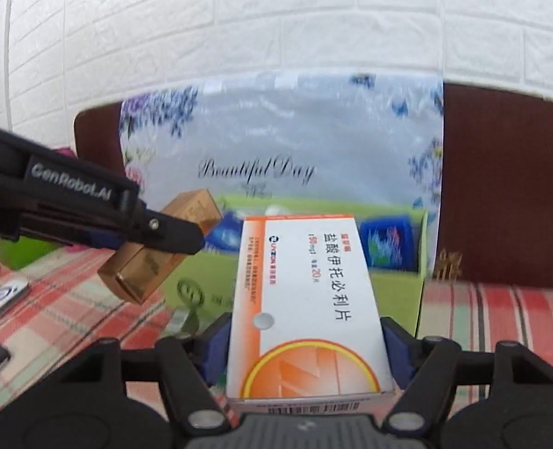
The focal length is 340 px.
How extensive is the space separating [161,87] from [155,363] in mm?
499

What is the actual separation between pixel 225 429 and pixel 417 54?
408 millimetres

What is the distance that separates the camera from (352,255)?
5.98 inches

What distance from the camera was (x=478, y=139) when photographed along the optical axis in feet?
1.07

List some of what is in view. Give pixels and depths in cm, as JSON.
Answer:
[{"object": "green box", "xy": [397, 295], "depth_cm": 25.4}, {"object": "brown headboard", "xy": [511, 185], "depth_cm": 32.4}, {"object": "red plaid cloth", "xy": [511, 322], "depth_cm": 28.4}]

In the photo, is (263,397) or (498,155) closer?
(263,397)

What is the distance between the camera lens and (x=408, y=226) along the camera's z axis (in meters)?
0.33

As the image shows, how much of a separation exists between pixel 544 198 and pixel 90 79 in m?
0.75

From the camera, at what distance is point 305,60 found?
39.3 centimetres

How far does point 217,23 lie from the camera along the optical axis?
1.368 ft

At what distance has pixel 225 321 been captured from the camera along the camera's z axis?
0.414 feet

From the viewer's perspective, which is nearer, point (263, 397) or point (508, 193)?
point (263, 397)

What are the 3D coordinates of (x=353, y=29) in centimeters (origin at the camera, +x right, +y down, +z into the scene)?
(8.8, -23.7, 35.6)

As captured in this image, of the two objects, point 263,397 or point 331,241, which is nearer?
point 263,397

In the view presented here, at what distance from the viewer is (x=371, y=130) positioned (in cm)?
37.1

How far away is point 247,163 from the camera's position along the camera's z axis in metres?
0.45

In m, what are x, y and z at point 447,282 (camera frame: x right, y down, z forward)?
(0.210, 0.071, 0.380)

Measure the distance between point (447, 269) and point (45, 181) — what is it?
0.42 metres
